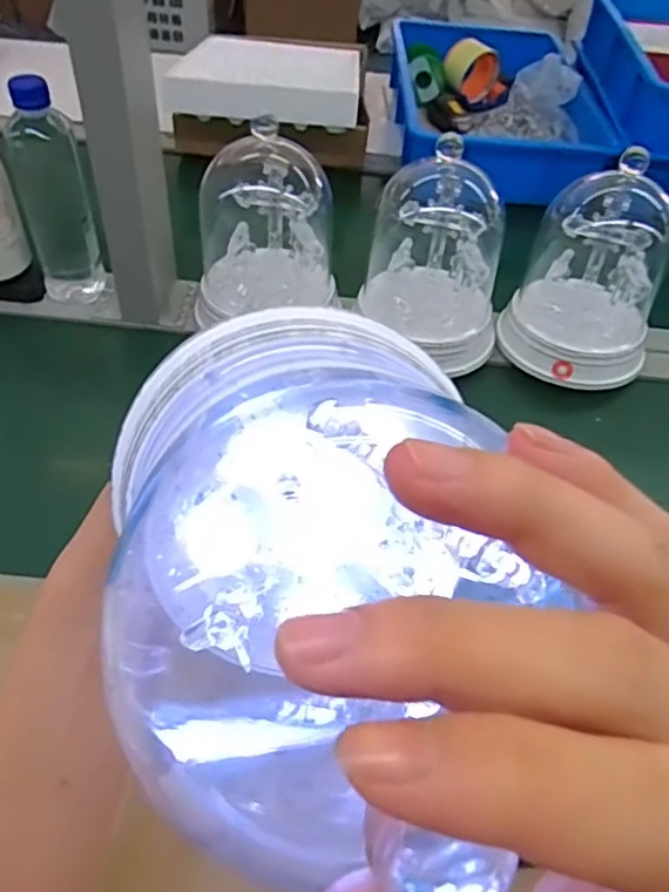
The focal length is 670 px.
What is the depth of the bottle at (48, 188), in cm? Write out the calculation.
Opposite edges: (24, 74), (76, 301)
Physical size ≈ 23.0 cm
Apparent size = sqrt((76 - 24)^2 + (301 - 74)^2) = 233 px
Distance = focal length * physical size / apparent size = 670 * 23.0 / 233 = 66.1 cm
